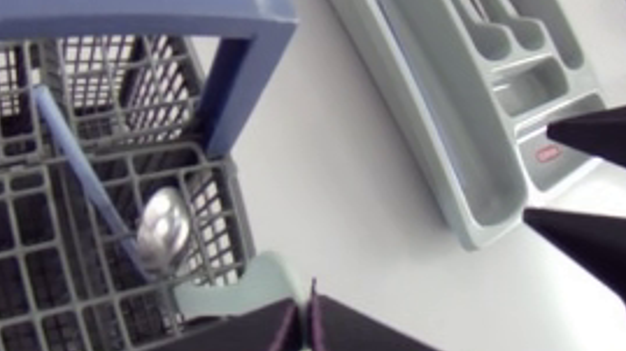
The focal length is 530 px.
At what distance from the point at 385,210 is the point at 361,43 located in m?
0.129

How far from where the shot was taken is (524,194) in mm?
395

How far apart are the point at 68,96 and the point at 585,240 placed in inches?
9.09

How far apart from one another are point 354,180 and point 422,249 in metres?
0.071

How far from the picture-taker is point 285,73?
374 millimetres

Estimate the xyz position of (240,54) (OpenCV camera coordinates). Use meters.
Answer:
(-0.018, -0.031, 0.132)

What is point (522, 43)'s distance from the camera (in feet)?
1.587

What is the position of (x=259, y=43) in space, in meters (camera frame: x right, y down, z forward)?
(-0.013, -0.032, 0.126)

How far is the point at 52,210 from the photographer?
160 millimetres

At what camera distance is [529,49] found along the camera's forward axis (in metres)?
0.471

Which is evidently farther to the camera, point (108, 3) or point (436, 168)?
point (436, 168)

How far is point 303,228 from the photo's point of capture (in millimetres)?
337

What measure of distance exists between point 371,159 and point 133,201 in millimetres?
230

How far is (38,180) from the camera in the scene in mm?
164

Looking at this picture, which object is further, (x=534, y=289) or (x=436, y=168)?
(x=534, y=289)

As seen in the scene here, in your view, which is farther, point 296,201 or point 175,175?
point 296,201

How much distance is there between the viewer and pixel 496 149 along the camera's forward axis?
407 mm
